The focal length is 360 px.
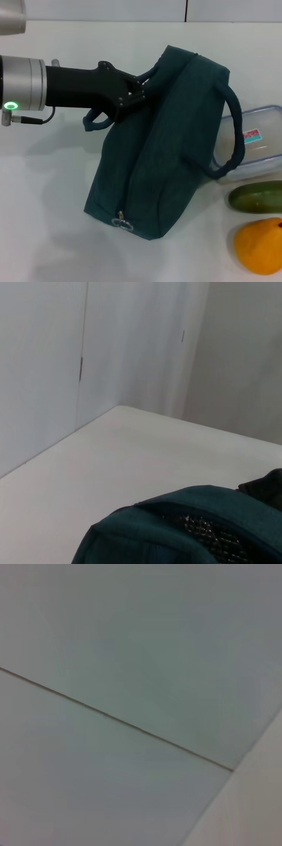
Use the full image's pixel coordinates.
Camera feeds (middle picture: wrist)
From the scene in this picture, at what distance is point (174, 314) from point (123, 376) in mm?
355

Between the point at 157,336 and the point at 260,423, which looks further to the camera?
the point at 260,423

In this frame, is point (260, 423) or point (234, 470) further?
point (260, 423)

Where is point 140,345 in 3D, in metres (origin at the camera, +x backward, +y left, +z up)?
(-0.892, 0.002, 0.192)

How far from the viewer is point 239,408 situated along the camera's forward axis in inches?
63.24

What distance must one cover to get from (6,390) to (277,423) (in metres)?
1.349

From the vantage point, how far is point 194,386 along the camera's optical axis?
1.639 m

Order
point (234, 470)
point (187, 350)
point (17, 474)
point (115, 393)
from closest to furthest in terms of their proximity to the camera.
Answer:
point (17, 474) < point (234, 470) < point (115, 393) < point (187, 350)

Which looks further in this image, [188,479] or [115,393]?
[115,393]

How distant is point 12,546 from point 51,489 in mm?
126

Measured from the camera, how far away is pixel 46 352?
524 mm

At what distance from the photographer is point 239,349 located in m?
1.524

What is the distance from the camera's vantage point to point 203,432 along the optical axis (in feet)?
2.791

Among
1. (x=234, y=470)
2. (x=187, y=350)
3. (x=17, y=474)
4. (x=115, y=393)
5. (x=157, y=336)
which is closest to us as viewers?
(x=17, y=474)

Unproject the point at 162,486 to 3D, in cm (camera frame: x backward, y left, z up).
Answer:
(-58.5, -3.5, -10.4)

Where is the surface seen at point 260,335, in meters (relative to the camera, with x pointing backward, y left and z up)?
(-1.483, -0.486, 0.358)

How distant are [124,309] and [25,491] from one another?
421mm

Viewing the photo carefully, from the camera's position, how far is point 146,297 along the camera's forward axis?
830 mm

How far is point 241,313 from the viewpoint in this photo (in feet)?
4.848

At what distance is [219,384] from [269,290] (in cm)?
41.8

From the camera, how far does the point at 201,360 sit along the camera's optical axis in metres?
1.590

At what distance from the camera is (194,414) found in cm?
168.4

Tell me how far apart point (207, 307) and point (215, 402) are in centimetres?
41.1
